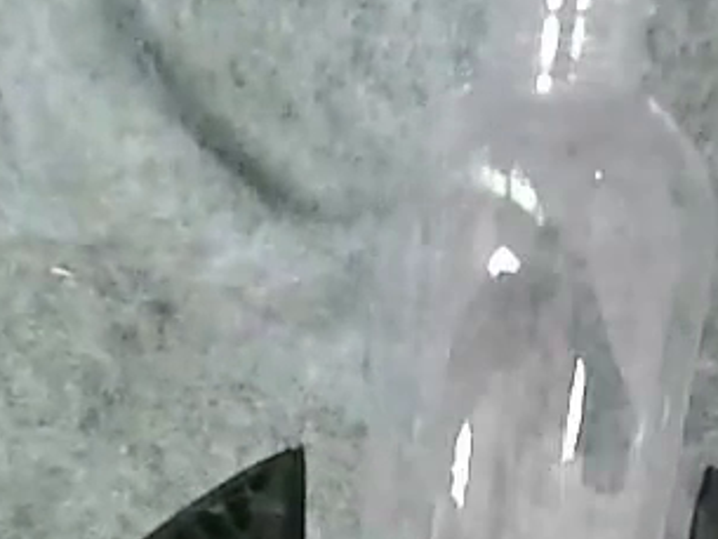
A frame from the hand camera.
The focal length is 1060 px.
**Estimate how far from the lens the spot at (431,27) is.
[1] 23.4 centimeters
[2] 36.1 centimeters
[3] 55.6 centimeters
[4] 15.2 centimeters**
[4] 15.2 centimeters

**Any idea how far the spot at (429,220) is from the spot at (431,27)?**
2.8 centimeters

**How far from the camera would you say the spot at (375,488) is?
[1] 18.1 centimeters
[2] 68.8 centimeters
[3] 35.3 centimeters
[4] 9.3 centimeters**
[1] 18.1 centimeters

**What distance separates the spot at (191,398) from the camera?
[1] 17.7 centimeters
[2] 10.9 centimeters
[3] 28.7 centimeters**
[1] 17.7 centimeters

